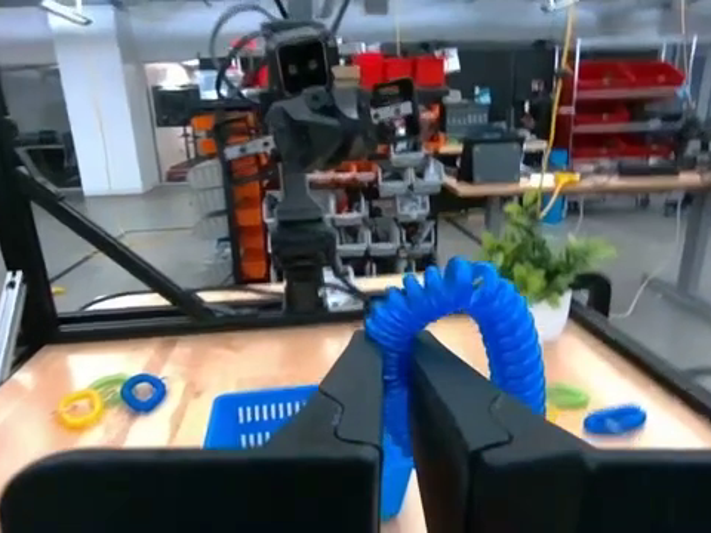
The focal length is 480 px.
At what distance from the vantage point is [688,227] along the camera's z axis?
2.722 metres

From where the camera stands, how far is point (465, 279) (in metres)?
0.091

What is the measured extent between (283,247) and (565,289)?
1.152 ft

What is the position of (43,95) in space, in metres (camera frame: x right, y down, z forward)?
(-3.233, -1.772, 4.802)

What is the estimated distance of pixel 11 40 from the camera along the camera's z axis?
4.595 meters

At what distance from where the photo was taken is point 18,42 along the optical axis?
4619mm

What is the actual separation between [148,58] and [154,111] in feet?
1.732

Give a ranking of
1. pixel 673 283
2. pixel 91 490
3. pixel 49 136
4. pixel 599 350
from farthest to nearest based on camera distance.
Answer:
pixel 49 136, pixel 673 283, pixel 599 350, pixel 91 490

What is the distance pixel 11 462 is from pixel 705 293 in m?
3.416

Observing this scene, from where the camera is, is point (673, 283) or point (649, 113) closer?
point (673, 283)

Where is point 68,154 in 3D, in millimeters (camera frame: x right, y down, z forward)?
(-3043, -1186, 4935)

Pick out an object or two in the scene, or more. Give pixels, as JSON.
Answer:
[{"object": "blue spring keychain", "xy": [470, 314]}]

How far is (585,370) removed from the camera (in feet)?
1.729

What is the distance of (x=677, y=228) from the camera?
416.3cm

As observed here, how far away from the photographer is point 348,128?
1.252 feet

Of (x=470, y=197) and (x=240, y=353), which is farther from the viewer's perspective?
(x=470, y=197)

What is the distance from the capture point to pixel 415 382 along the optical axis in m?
0.085

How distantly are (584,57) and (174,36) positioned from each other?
165.36 inches
